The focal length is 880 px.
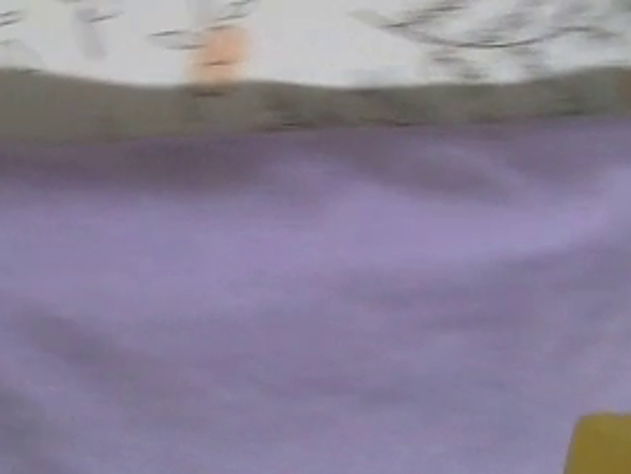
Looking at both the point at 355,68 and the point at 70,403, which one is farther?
the point at 355,68

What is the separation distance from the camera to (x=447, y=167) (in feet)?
0.752

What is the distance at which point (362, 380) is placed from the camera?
9.20 inches

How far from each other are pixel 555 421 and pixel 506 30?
118 millimetres

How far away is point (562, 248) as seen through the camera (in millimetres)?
268

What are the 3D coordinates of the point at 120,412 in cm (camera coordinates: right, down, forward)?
(-4.3, 3.8, 19.2)

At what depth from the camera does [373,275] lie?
0.747ft

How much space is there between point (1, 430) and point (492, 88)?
0.529 ft

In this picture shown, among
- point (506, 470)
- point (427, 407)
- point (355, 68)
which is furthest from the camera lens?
point (506, 470)

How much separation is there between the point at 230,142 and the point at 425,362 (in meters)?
0.088

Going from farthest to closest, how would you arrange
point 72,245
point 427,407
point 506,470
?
point 506,470
point 427,407
point 72,245

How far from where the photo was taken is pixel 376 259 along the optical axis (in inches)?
8.89

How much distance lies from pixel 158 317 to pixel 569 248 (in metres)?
0.134

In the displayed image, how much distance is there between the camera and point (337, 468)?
0.772 ft

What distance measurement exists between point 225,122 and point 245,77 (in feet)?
0.038

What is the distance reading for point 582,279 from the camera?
277 mm

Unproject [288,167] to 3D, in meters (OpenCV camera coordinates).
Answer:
(-0.006, -0.016, 0.201)

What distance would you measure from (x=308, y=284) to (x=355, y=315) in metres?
0.019

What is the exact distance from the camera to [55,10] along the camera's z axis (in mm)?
172

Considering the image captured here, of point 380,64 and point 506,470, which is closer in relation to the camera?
point 380,64

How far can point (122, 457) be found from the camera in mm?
194

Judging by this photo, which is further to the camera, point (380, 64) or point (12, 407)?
point (380, 64)

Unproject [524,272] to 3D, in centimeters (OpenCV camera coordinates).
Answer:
(5.8, 0.9, 26.1)
